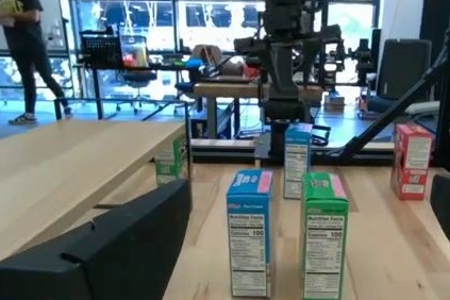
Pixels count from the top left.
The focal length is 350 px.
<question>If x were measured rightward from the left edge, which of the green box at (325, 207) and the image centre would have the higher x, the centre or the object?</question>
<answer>The object.</answer>
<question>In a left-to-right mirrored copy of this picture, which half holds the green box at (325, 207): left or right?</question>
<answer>Left.</answer>
